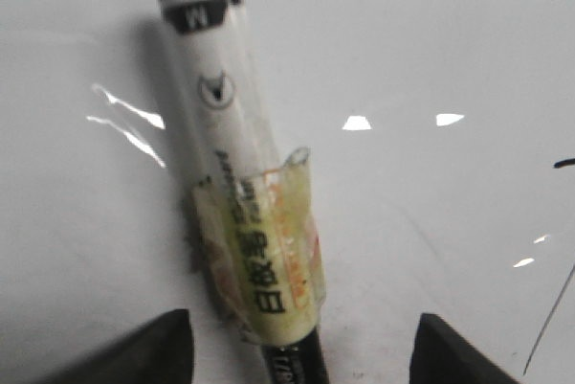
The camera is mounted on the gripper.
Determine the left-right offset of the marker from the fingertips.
Should be 1.1 centimetres left.

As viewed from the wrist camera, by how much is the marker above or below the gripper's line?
A correction of 4.1 centimetres up.

